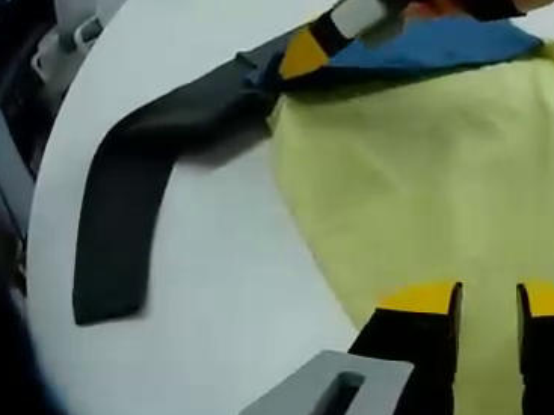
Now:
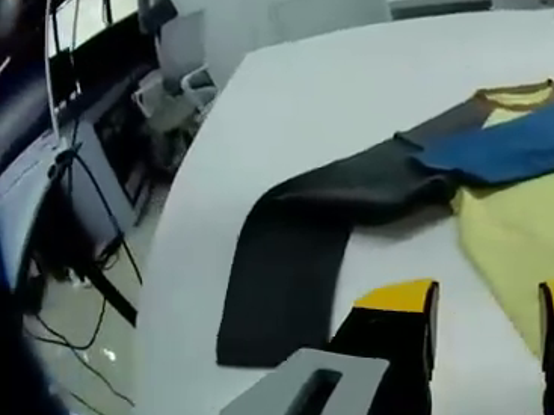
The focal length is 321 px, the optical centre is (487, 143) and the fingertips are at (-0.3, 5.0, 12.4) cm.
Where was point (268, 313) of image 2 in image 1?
[108, 260]
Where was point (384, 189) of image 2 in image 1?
[201, 111]
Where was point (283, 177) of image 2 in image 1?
[129, 110]
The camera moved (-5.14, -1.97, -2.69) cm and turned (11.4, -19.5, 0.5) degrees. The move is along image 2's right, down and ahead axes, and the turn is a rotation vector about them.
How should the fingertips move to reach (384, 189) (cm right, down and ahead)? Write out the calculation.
Match in image 1: (201, 111)
Lens distortion: too large to triangulate
Depth ≈ 24.9 cm
Right of the camera ≈ -8.4 cm
Down from the camera ≈ 3.7 cm
From the fingertips = (right, down, depth) - fingertips = (-8.4, 3.7, 24.9) - (-0.3, 5.0, 12.4) = (-8.1, -1.3, 12.5) cm
Is that point where the fingertips would close? no
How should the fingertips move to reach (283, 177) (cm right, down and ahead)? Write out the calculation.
Match in image 1: (129, 110)
Lens distortion: too large to triangulate
Depth ≈ 28.1 cm
Right of the camera ≈ -21.1 cm
Down from the camera ≈ 3.5 cm
From the fingertips = (right, down, depth) - fingertips = (-21.1, 3.5, 28.1) - (-0.3, 5.0, 12.4) = (-20.8, -1.5, 15.7) cm
Is that point where the fingertips would close? no
